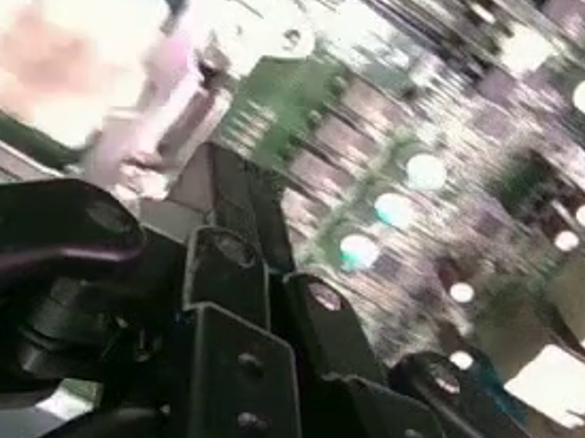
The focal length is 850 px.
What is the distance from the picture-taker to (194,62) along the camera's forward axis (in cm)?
19.6

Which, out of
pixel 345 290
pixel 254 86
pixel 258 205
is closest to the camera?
pixel 258 205

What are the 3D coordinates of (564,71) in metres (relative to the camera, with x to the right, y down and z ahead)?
(0.064, -0.035, 0.213)

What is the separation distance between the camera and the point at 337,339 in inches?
4.79

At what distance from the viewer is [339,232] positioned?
22.5cm

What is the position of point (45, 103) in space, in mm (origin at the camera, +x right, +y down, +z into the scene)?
(-58, -28, 194)

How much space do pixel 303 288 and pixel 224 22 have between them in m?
0.08

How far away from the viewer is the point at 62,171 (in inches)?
8.07

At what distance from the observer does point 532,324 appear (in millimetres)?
227

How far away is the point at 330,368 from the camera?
0.11 metres

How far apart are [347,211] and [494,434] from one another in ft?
0.37

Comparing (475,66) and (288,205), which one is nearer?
(475,66)

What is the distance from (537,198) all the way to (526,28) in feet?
0.15

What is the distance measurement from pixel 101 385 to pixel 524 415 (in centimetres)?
16.2

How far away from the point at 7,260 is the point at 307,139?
127 mm

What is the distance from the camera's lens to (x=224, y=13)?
0.632ft

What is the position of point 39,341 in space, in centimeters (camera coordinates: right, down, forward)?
(-3.3, 1.6, 10.7)

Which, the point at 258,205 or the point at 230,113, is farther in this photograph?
the point at 230,113

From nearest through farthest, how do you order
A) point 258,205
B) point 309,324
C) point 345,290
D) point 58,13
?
point 309,324 < point 258,205 < point 58,13 < point 345,290

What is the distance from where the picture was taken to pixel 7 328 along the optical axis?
4.14 inches

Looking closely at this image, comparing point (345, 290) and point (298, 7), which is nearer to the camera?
point (298, 7)

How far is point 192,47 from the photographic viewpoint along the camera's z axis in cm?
19.4

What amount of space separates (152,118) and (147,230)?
0.265 feet
